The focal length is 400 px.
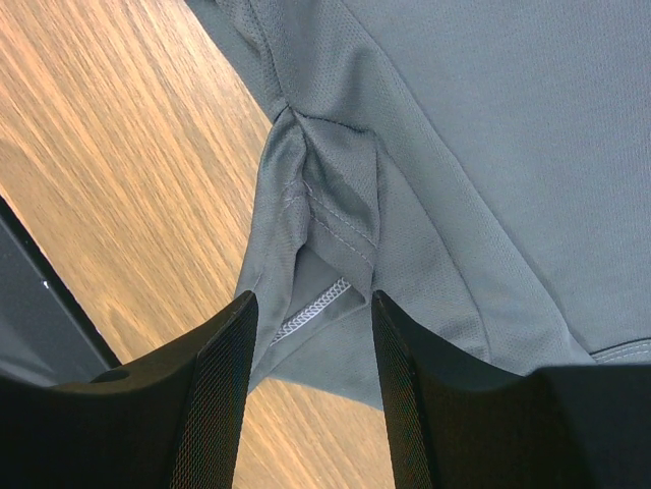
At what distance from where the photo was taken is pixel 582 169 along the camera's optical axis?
0.528ft

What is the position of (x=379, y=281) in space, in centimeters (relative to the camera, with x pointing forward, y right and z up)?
(17.5, 2.3, -1.5)

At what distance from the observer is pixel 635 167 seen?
0.158 meters

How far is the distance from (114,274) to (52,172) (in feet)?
0.190

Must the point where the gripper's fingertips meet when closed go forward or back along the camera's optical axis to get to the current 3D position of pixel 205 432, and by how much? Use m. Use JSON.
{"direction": "back", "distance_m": 0.061}

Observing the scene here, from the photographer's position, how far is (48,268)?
21.8cm

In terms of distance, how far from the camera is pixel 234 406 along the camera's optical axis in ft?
0.371

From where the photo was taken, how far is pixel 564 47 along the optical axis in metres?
0.146

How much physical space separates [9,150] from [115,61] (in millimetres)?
75

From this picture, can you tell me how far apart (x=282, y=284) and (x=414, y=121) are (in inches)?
3.52

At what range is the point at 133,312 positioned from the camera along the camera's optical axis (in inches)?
8.59

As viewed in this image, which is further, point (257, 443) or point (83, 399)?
point (257, 443)

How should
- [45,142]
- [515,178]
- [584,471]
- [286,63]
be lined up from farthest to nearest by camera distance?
1. [45,142]
2. [515,178]
3. [286,63]
4. [584,471]

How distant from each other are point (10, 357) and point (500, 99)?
30.3 centimetres

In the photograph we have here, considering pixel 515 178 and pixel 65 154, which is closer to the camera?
pixel 515 178

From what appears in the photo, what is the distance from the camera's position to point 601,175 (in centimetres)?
16.1

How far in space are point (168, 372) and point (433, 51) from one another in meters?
0.144

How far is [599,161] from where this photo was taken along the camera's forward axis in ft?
0.522

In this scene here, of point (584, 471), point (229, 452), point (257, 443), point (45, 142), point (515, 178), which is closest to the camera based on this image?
point (584, 471)

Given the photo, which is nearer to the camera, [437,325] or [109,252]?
[437,325]

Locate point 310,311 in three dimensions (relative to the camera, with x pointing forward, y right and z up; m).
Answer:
(0.199, -0.009, -0.032)

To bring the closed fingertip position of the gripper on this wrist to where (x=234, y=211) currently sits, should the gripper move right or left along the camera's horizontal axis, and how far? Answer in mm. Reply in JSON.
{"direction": "left", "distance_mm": 38}

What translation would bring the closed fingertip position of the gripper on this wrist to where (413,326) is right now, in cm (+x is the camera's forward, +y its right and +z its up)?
(-4.3, 2.9, -0.2)

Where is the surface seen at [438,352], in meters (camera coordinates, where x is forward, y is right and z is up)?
(0.088, 0.024, -0.023)

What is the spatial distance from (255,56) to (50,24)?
0.300 ft

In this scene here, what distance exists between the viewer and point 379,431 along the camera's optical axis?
229 mm

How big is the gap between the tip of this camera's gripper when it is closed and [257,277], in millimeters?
44
